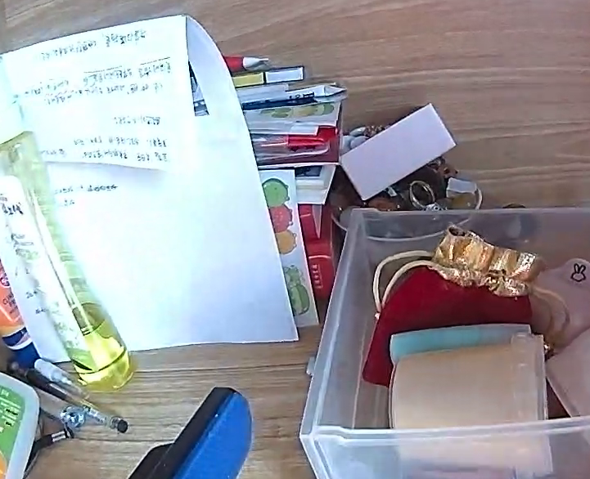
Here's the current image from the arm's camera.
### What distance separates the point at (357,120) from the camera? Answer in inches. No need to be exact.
15 inches.

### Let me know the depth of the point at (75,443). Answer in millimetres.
285 millimetres.

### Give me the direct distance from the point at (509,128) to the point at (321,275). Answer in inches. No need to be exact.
8 inches.

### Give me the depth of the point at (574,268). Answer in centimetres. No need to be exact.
25 centimetres.

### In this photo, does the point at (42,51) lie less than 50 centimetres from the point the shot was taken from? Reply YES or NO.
YES.

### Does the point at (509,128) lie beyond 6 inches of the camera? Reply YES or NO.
YES.

